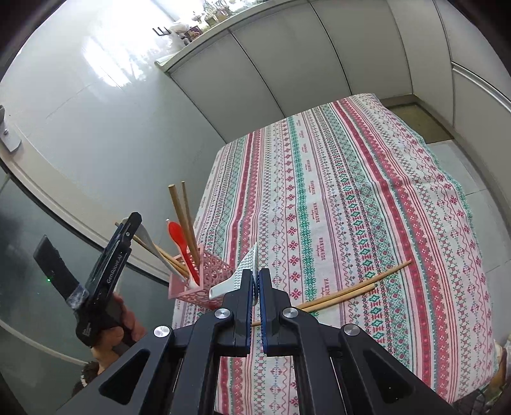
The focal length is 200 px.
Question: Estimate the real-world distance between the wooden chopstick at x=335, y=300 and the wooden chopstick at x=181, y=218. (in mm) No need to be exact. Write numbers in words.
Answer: Two hundred thirty-nine millimetres

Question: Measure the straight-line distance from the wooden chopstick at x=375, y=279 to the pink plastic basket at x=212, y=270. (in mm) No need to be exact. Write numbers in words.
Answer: Two hundred forty-eight millimetres

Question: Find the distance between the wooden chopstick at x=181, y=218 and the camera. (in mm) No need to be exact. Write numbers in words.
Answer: Two hundred forty-two millimetres

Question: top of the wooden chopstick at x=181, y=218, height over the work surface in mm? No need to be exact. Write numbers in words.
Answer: Two hundred eight millimetres

